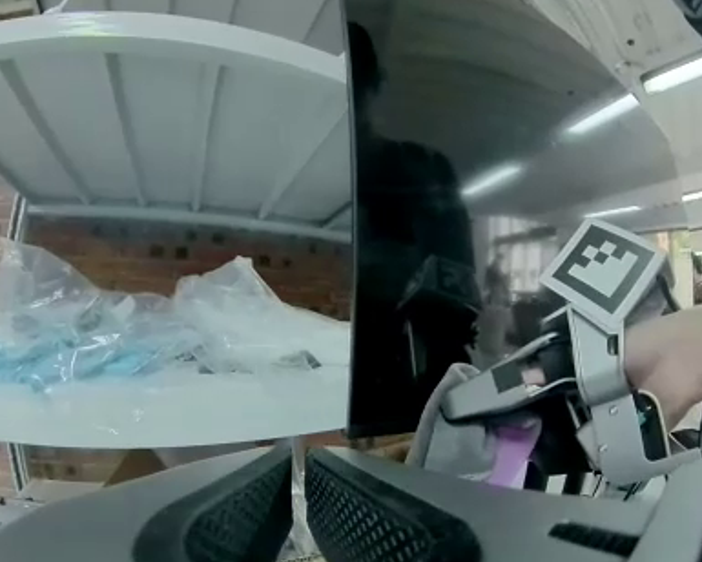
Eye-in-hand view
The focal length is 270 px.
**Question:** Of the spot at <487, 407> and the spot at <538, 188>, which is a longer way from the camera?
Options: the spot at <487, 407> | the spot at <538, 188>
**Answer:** the spot at <538, 188>

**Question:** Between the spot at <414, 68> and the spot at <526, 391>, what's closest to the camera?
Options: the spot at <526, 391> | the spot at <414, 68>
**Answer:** the spot at <526, 391>

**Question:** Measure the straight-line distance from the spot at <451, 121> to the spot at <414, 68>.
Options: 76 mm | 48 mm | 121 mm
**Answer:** 76 mm

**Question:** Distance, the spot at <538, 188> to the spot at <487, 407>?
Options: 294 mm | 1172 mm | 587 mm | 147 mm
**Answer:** 294 mm

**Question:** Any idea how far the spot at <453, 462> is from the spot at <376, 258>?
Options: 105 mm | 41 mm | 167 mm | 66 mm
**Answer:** 167 mm

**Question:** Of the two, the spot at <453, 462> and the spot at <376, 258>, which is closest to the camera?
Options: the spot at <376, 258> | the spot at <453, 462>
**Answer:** the spot at <453, 462>

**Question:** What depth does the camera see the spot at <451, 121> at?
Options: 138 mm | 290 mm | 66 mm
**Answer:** 290 mm

